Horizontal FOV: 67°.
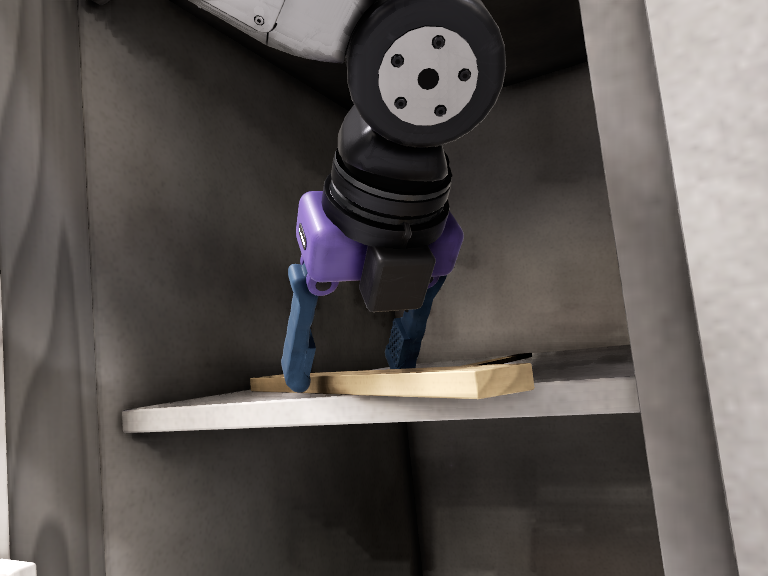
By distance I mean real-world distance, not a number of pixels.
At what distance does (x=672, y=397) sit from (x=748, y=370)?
0.044m

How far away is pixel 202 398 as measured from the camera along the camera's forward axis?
508 mm

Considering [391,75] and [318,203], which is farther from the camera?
[318,203]

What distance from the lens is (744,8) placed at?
0.194 metres

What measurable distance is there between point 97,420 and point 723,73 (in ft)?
1.458

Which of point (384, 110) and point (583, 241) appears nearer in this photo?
point (384, 110)

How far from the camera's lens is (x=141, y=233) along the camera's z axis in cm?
49.8

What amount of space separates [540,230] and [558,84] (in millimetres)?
205

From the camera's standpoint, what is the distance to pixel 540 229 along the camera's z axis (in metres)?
0.808

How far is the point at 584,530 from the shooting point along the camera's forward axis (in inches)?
30.03

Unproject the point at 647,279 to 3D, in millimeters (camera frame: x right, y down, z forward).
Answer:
(108, -3, 236)

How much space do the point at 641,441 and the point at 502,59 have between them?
64.1cm

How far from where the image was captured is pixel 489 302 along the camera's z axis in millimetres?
837

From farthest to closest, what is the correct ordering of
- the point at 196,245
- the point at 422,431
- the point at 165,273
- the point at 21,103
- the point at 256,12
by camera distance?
the point at 422,431
the point at 196,245
the point at 165,273
the point at 21,103
the point at 256,12

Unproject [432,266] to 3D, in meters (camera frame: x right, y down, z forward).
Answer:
(0.025, -0.011, 0.297)

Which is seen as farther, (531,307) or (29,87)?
(531,307)

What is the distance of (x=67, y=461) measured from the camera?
41.0cm

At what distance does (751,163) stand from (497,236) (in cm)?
64.7

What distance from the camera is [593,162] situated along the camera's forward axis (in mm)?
780

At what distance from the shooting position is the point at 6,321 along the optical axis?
387 mm

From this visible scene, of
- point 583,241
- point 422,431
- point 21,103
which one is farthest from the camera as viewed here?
point 422,431

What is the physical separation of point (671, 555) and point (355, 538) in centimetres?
55.7

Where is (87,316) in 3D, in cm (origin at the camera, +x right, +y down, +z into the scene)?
(-22.6, 2.2, 44.0)
